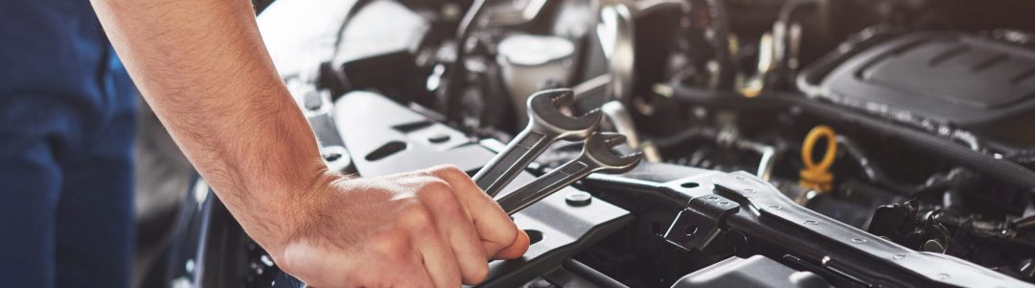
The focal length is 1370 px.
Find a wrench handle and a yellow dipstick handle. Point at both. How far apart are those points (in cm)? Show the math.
Wrench handle: at (544, 185), depth ≈ 83.6 cm
Yellow dipstick handle: at (819, 169), depth ≈ 107.6 cm
Difference in the image plane ≈ 22.0 cm
Depth difference = 107.6 - 83.6 = 24.0 cm
Total distance = √(difference in the image plane² + depth difference²) = √(22.0² + 24.0²) = 32.6 cm
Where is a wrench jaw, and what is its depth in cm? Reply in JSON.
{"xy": [556, 116], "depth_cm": 89.9}
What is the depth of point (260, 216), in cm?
79.1
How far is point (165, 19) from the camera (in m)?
0.804
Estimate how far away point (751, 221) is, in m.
0.798
